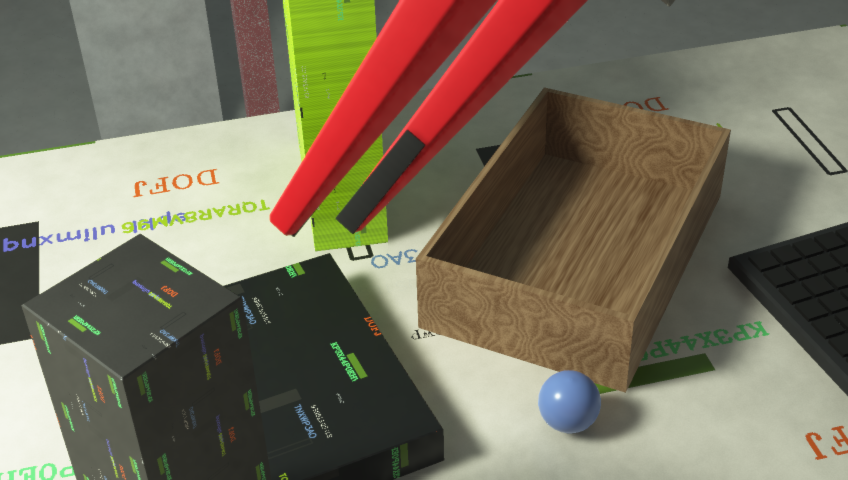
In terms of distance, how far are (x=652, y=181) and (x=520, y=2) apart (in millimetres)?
650

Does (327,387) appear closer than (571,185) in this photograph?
Yes

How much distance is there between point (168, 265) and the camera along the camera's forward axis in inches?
22.33

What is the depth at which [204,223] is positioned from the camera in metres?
0.958

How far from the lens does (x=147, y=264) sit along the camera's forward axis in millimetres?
568

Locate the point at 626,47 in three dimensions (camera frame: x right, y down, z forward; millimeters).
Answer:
(471, -448, 2823)

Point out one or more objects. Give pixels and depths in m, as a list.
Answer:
- ball [569,401]: 0.753 m

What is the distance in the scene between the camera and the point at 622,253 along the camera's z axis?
91.2cm

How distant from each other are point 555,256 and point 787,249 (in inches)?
6.66

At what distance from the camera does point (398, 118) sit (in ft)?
3.505

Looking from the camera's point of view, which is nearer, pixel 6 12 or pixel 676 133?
pixel 676 133

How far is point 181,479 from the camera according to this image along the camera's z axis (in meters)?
0.570

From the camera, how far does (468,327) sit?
83.5 cm

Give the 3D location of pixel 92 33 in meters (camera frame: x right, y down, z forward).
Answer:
(-0.639, -0.398, 2.336)

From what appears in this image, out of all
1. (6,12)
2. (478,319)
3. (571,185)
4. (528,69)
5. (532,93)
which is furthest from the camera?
(6,12)

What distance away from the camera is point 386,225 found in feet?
3.026

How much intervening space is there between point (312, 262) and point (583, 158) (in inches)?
10.31

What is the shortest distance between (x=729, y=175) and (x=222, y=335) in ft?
1.855
